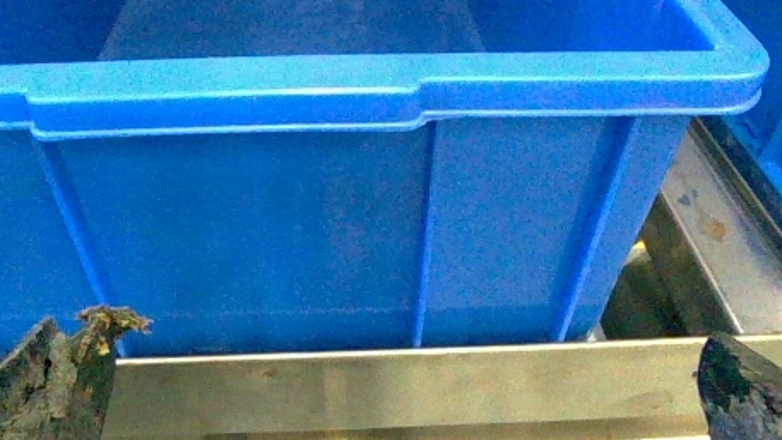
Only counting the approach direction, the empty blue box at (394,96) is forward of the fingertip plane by 12 centimeters.
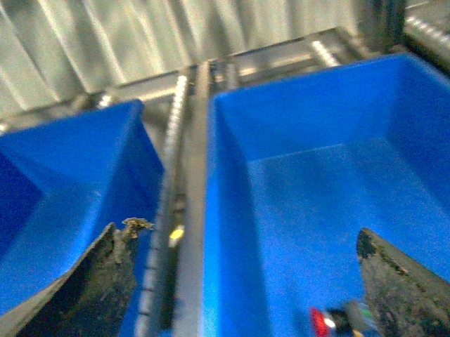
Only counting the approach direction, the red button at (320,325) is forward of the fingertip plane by 11 centimeters.
